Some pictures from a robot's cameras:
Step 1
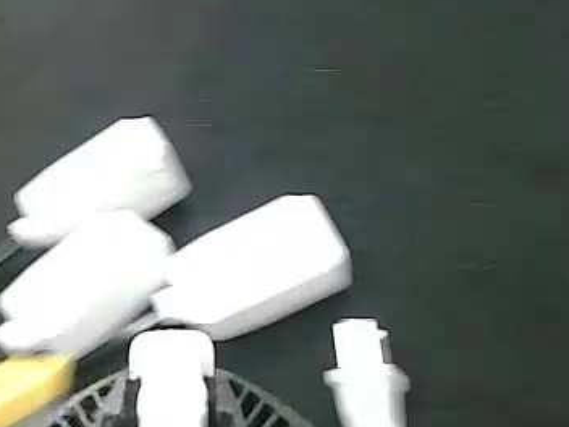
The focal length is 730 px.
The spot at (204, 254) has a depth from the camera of 0.227 m.
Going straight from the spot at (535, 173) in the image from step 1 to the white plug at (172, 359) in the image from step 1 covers 0.167 m.
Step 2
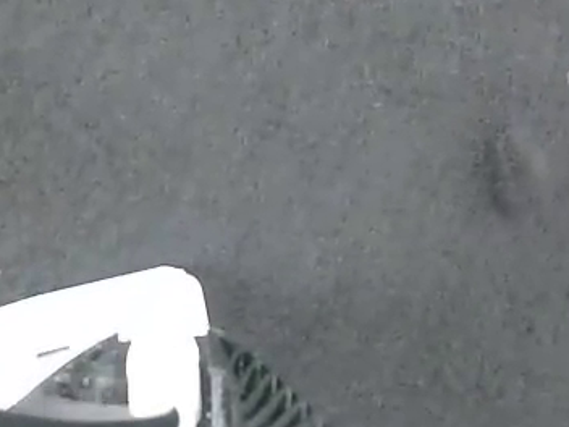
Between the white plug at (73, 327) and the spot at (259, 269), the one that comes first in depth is the white plug at (73, 327).
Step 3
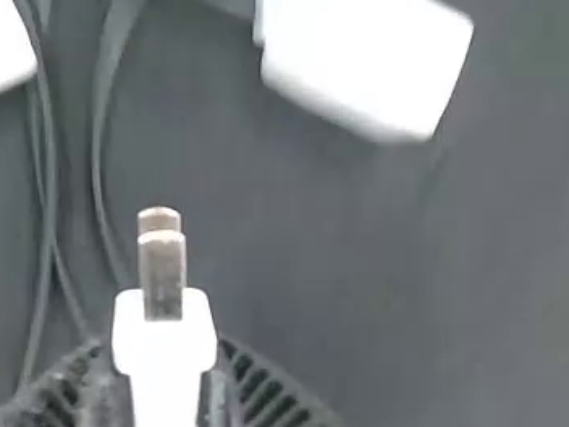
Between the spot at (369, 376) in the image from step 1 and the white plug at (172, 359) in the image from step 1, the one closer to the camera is the white plug at (172, 359) in the image from step 1.
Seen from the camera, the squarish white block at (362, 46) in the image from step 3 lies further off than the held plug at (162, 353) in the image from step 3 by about 0.102 m.
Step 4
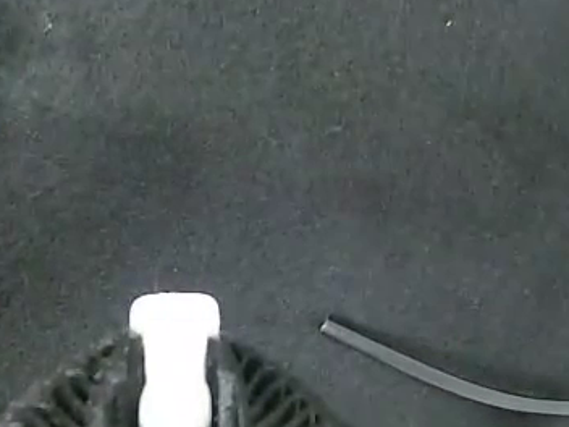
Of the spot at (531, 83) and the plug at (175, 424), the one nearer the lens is the plug at (175, 424).
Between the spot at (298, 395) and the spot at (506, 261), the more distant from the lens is the spot at (506, 261).
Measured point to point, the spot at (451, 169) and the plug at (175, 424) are 0.127 m apart.
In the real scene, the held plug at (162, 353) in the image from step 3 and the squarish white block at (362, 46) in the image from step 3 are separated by 0.130 m, point to point.
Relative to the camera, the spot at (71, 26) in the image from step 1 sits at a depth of 0.321 m.
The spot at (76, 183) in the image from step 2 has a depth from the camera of 0.153 m.
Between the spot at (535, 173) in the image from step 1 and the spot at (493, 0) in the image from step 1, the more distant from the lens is the spot at (493, 0) in the image from step 1.
